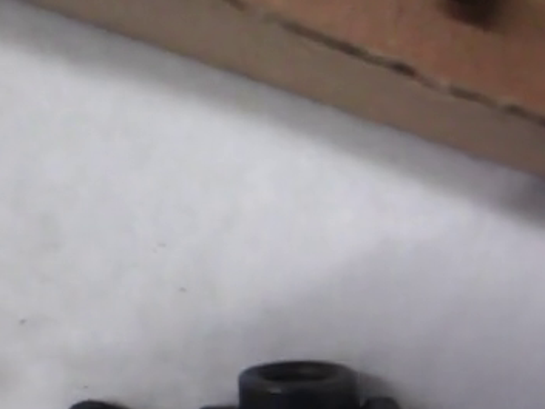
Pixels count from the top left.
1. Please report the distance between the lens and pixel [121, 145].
About 0.146 meters.
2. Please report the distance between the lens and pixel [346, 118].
About 0.142 meters.
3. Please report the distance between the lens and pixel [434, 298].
About 0.142 meters.
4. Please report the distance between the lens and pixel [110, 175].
About 0.147 meters.
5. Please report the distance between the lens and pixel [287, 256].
About 0.144 meters.
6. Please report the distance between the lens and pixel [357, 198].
About 0.142 meters.
